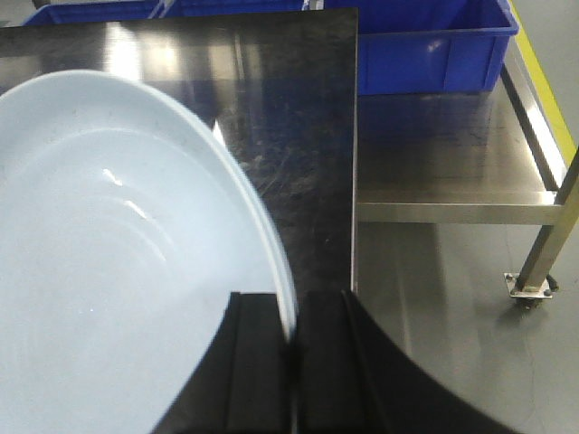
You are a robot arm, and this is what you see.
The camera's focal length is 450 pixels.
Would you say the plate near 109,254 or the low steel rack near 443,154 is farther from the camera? the low steel rack
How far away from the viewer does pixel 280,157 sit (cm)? 37.4 centimeters
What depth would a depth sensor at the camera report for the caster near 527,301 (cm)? 103.4 centimeters
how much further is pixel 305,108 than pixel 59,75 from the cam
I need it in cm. 27.7 centimeters
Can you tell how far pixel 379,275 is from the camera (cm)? 117.1 centimeters
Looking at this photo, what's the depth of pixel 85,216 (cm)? 17.9 centimeters
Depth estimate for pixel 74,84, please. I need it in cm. 15.7 centimeters
